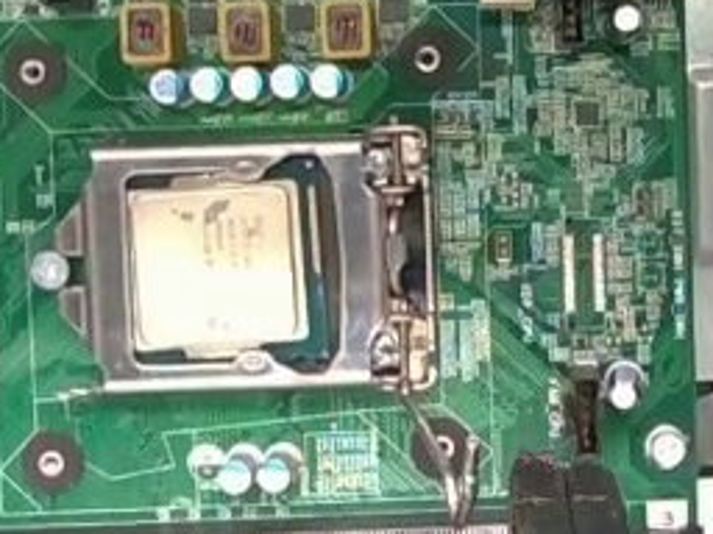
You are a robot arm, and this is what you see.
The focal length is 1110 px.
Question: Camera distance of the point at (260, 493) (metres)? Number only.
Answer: 0.226

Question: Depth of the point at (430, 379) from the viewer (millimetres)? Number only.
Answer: 215

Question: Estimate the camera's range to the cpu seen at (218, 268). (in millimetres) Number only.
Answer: 214

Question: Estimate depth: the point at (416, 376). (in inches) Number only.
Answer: 8.5

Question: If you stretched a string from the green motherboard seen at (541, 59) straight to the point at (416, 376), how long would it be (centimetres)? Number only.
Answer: 6.6

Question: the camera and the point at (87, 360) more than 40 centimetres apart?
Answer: No.

